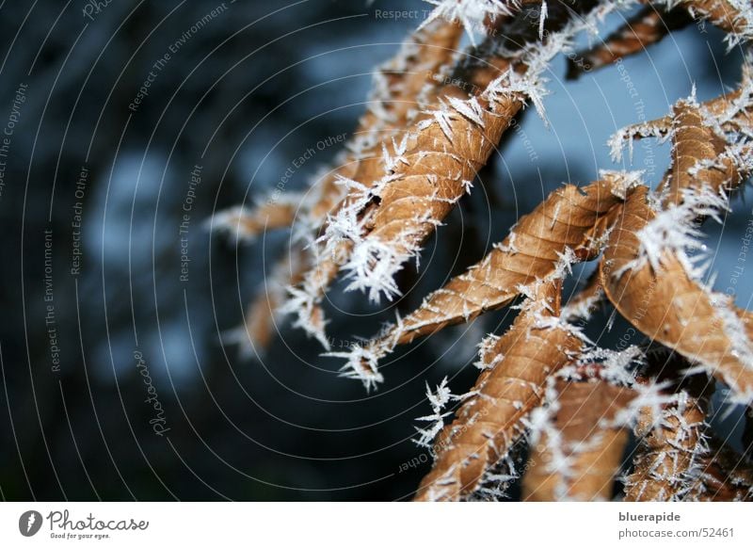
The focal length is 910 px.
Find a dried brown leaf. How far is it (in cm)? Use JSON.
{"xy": [501, 398], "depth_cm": 18.1}
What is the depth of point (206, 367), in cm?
22.7
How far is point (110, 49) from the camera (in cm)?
22.5
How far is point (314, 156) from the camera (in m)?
0.219
